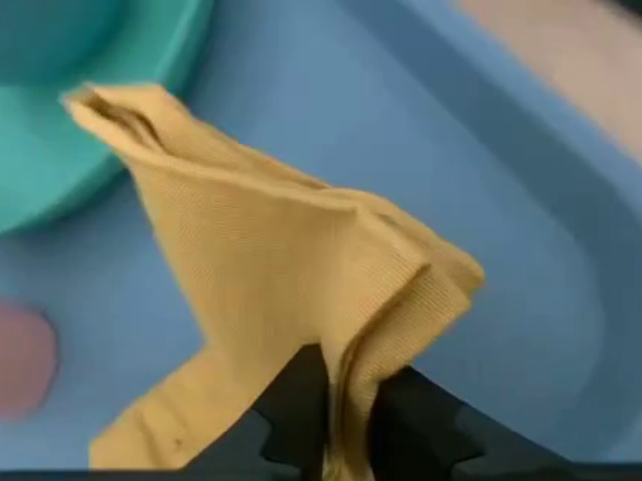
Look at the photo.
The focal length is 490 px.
For the fingers to line up with the yellow napkin at (369,352), the hand should shift 0.4 cm to the right.
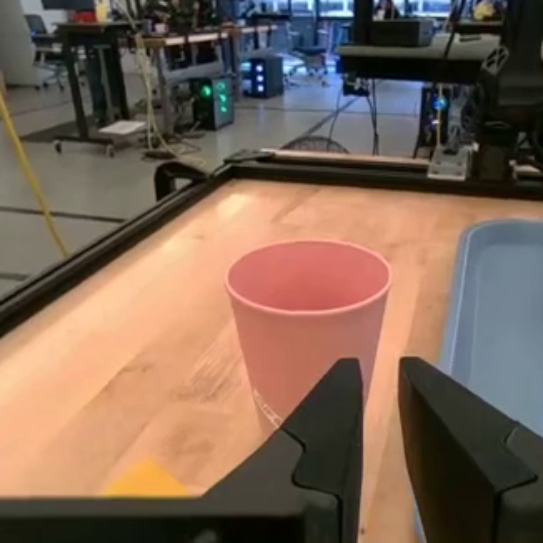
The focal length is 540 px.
For the fingers to line up with the pink cup at (308,323), the hand should shift 1.8 cm to the left.
